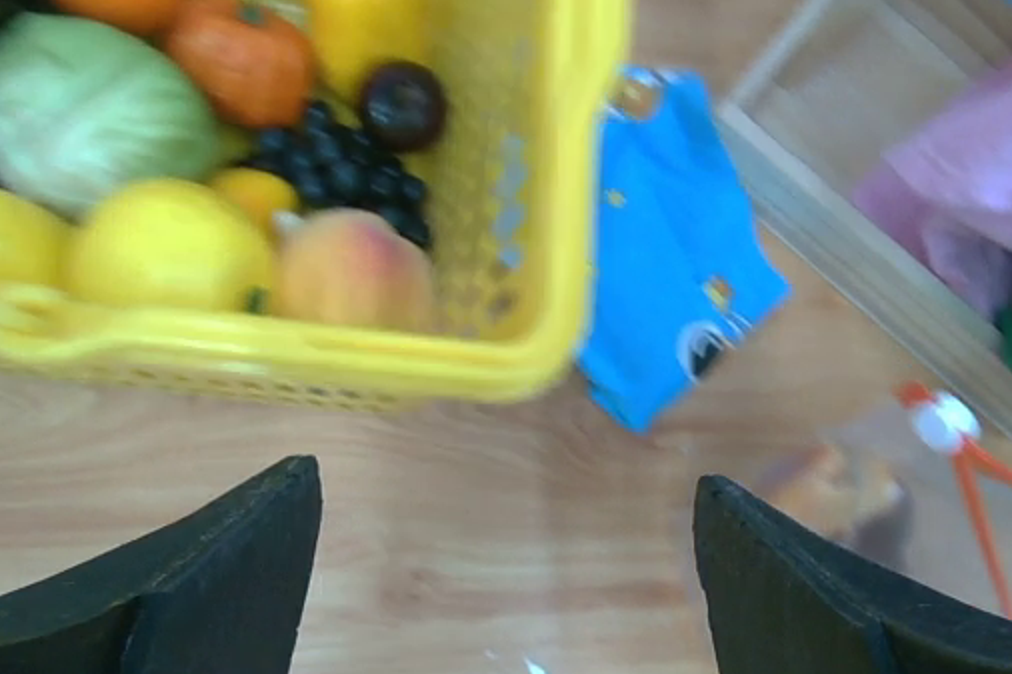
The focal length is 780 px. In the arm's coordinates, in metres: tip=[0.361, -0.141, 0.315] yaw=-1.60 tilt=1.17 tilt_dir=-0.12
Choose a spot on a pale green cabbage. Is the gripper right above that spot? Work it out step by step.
Pale green cabbage: pixel (77, 111)
Spot straight below the gripper: (400, 568)
Gap right in the picture ≈ -0.154 m
Gap up in the picture ≈ 0.172 m
Picture right, in the arm's axes = (cos(yaw), sin(yaw)) = (cos(-1.60), sin(-1.60)) = (-0.029, -1.000)
Picture up, in the arm's axes = (-sin(yaw), cos(yaw)) = (1.000, -0.029)
Move = gap right · picture right + gap up · picture up = -0.154 · (-0.029, -1.000) + 0.172 · (1.000, -0.029) = (0.176, 0.149) m
New position = tip + move = (0.361, -0.141) + (0.176, 0.149) = (0.537, 0.008) m
Distance to move = √(0.176² + 0.149²) = 0.231 m
Lined up (within 0.02 m)? 0.231 ≥ 0.02, so no
